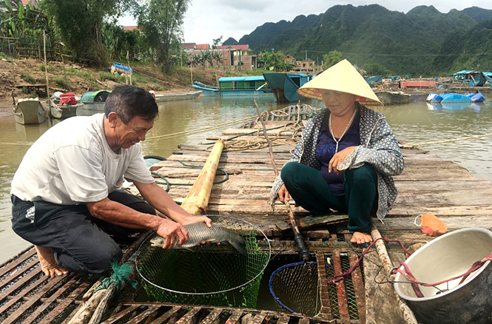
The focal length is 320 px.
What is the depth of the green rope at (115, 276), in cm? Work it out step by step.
Edge pixels: (96, 288), (137, 285)
Actual span ≈ 23.4 cm
Span in pixels = sqrt((137 - 96)^2 + (288 - 285)^2) = 41 px
Depth = focal length * actual span / span in pixels = 320 * 23.4 / 41 = 182.6 cm
